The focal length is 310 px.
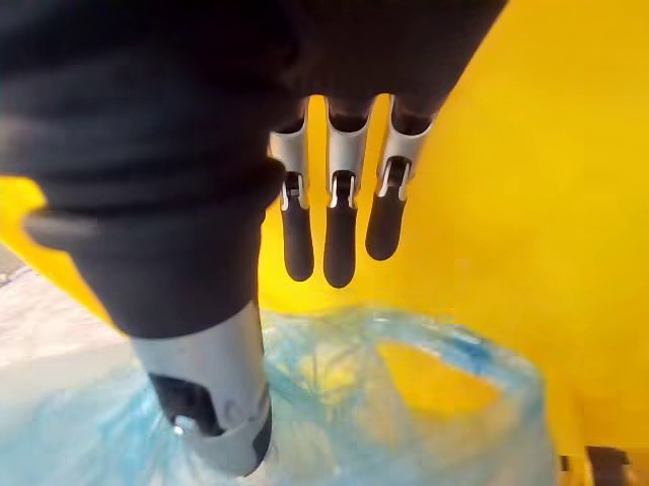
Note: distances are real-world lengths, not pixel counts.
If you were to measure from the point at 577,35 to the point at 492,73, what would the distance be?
0.028m

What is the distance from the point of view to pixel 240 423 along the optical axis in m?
0.074

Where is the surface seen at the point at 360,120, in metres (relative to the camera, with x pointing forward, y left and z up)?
(0.097, -0.014, 0.042)

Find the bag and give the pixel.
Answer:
(406, 406)

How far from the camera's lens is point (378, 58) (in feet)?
0.203

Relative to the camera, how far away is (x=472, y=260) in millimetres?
171

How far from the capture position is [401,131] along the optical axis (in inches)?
4.11

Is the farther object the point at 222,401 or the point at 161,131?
the point at 222,401

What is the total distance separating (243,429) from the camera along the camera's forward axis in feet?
0.246

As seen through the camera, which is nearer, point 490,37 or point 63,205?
point 63,205

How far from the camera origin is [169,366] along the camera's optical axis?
6.1 centimetres

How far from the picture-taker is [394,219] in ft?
0.437

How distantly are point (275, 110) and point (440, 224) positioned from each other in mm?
133

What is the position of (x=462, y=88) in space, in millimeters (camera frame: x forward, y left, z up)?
(122, -58, 65)

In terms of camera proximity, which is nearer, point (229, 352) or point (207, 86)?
point (207, 86)

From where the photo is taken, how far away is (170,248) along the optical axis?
5.0 cm

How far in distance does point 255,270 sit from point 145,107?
0.035m

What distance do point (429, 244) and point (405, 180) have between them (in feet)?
0.211
